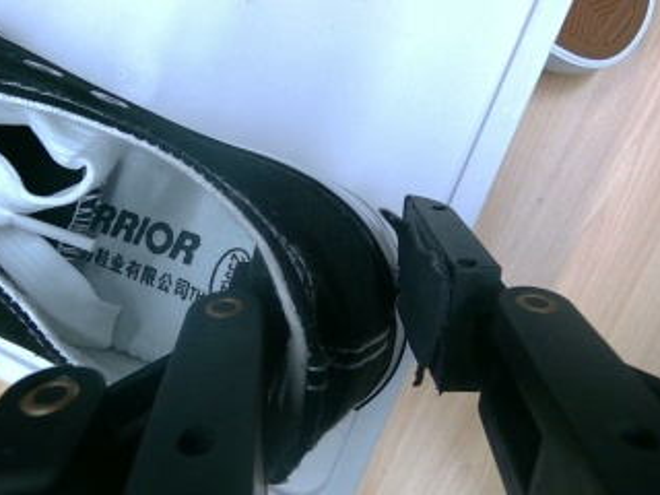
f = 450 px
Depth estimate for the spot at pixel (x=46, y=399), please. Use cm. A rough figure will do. 6 centimetres
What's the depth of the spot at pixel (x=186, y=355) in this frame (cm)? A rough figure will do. 7 centimetres
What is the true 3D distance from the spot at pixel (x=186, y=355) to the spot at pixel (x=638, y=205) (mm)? 315 millimetres
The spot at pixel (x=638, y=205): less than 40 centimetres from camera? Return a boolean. true
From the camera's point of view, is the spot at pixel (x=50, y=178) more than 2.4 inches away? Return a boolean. true
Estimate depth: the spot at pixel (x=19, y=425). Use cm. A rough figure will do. 5 centimetres
